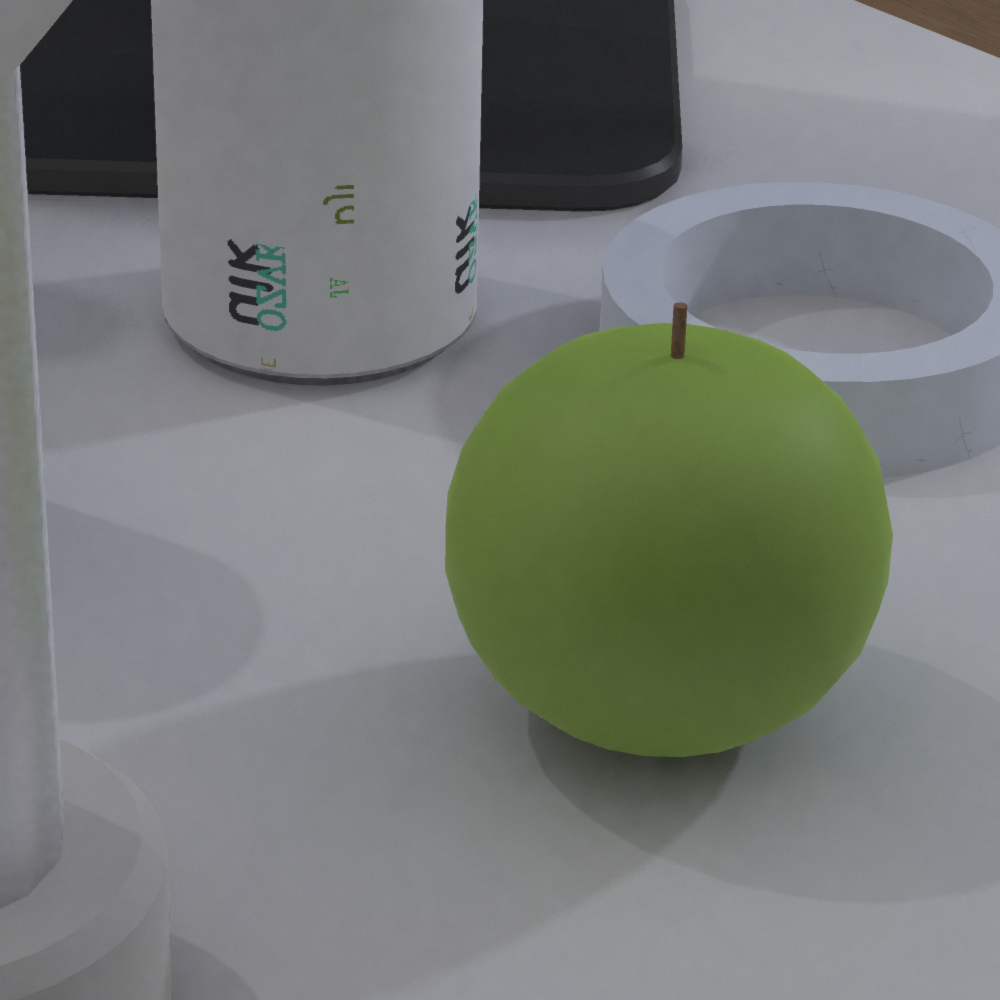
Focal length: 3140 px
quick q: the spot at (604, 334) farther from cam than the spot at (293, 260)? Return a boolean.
False
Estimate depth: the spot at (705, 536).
0.546m from the camera.
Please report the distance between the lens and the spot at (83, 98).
0.828m.
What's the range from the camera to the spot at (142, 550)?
Depth: 0.652m.
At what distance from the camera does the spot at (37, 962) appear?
0.483m.
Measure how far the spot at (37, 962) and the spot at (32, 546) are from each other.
I get 0.065m.
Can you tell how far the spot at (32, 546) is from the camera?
About 0.471m.
